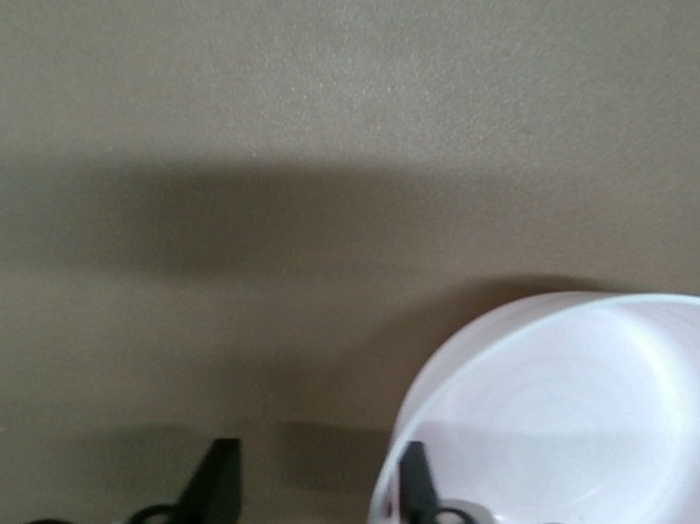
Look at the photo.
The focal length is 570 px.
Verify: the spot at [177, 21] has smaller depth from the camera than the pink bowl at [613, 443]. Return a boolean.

True

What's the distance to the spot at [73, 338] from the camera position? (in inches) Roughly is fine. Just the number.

6

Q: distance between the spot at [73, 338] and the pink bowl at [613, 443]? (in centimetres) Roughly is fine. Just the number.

16

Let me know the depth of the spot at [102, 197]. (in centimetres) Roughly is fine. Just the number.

15

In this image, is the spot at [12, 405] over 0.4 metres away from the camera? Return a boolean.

False

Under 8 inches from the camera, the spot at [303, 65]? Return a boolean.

True

